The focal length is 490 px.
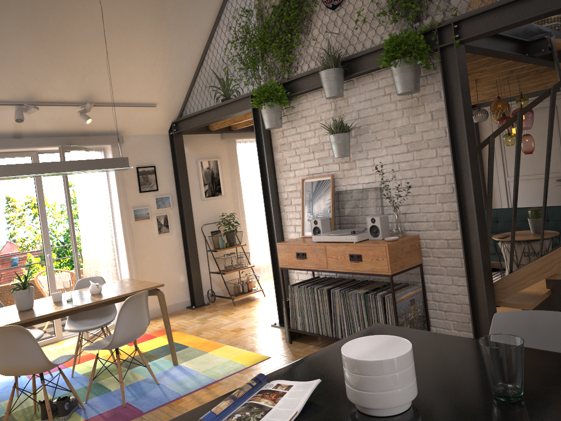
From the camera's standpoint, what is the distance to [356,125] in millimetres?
4293

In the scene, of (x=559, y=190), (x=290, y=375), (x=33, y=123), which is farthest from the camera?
(x=559, y=190)

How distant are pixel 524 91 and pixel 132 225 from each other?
5.92 metres

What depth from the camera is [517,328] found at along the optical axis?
201 cm

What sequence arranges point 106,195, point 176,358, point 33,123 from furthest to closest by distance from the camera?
point 106,195
point 33,123
point 176,358

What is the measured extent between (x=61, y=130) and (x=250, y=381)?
5005mm

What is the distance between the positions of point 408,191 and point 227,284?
12.6 ft

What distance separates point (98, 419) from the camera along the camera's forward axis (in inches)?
136

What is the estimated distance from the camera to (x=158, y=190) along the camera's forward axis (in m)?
6.42

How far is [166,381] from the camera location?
13.1 ft

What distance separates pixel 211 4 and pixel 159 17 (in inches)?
24.5

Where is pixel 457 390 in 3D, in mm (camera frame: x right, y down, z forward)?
(464, 525, 1275)

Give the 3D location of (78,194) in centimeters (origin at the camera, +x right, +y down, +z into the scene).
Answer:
(-233, 6, 561)

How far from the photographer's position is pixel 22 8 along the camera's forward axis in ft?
14.3

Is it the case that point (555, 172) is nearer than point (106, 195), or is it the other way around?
point (106, 195)

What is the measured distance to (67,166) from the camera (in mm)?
4192

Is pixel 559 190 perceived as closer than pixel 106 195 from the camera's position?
No

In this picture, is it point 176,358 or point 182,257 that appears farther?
point 182,257

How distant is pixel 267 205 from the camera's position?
17.2 ft

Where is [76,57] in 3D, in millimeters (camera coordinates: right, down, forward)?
(-2108, -1369, 5014)

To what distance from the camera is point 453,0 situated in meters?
7.86

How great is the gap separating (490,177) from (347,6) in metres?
1.89

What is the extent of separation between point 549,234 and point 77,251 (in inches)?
204
